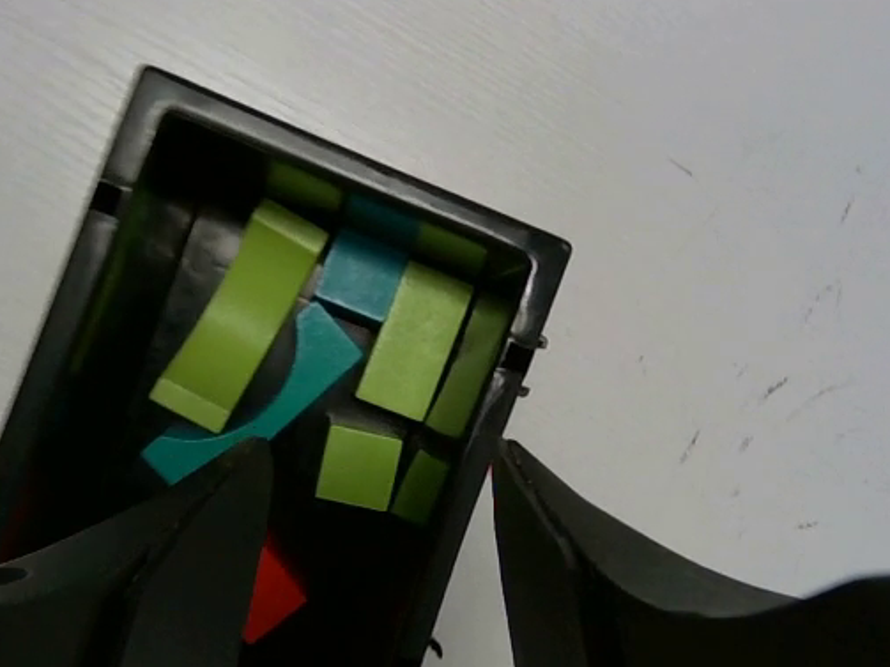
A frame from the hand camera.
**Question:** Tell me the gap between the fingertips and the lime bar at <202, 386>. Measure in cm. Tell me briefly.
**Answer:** 9.6 cm, roughly.

